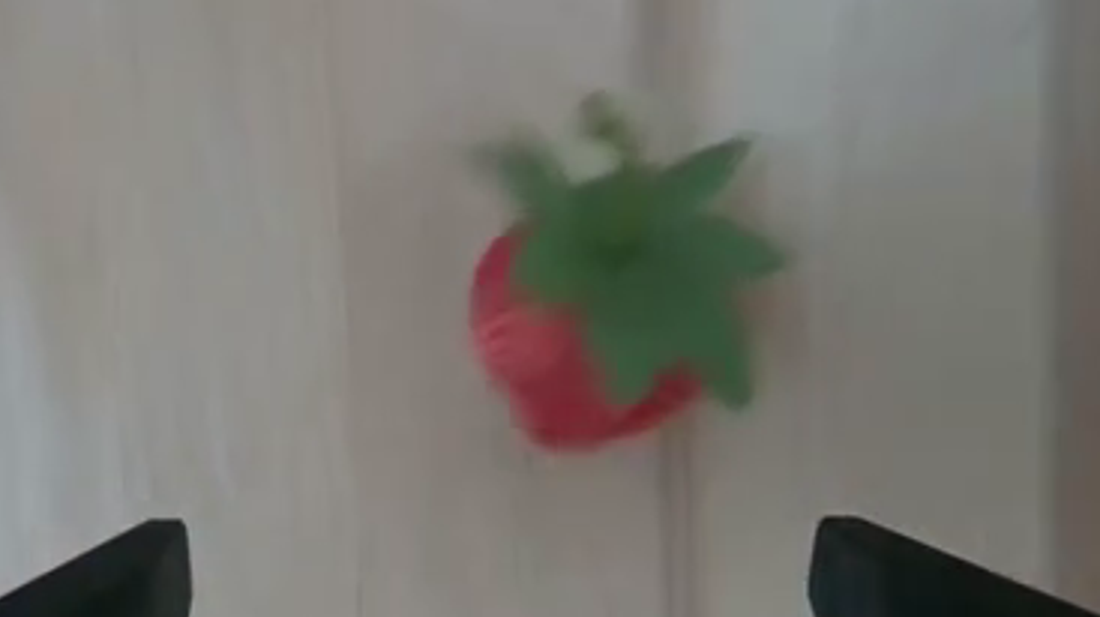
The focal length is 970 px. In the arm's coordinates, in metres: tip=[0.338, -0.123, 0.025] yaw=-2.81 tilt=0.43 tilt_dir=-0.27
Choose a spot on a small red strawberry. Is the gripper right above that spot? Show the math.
Small red strawberry: at (609, 336)
Where the gripper would land: (576, 507)
Offset right in the image ≈ 0.007 m
Offset up in the image ≈ 0.025 m
Image right, in the arm's axes = (cos(yaw), sin(yaw)) = (cos(-2.81), sin(-2.81)) = (-0.946, -0.326)
Image up, in the arm's axes = (-sin(yaw), cos(yaw)) = (0.326, -0.946)
Move = offset right · image right + offset up · image up = 0.007 · (-0.946, -0.326) + 0.025 · (0.326, -0.946) = (0.002, -0.026) m
New position = tip + move = (0.338, -0.123) + (0.002, -0.026) = (0.340, -0.149) m
Distance to move = √(0.002² + (-0.026)²) = 0.026 m
Lined up (within 0.02 m)? 0.026 ≥ 0.02, so no
